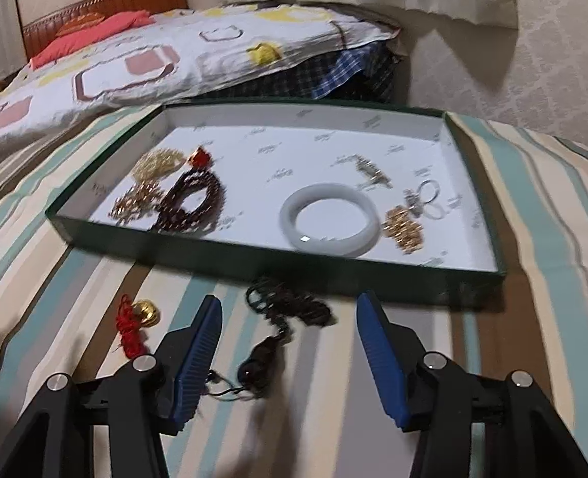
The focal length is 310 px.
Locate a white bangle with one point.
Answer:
[331, 220]

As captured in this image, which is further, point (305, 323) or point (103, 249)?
point (103, 249)

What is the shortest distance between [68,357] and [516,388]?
0.225m

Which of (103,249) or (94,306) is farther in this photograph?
(103,249)

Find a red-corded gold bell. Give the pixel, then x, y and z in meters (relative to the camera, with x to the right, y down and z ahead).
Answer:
(142, 317), at (-0.092, 0.048, 0.171)

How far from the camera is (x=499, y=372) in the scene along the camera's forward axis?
0.136 metres

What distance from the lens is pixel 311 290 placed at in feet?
0.598

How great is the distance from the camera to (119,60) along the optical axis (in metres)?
0.604

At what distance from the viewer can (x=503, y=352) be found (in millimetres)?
143

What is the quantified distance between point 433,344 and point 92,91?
74.1 cm

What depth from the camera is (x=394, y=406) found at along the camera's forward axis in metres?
0.071

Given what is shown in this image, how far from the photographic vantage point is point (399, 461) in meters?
0.113

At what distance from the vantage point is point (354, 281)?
0.550ft

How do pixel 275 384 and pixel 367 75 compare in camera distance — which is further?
pixel 367 75

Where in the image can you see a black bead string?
(287, 309)

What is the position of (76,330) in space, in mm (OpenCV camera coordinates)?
(-145, 63, 166)

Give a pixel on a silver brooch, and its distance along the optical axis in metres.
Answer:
(372, 171), 0.265 metres

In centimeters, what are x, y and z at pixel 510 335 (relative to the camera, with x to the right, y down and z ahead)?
(13.2, 6.0, 15.0)

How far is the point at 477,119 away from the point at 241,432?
1.617ft

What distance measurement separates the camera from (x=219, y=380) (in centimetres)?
14.8

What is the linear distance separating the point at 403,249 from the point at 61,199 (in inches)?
11.06
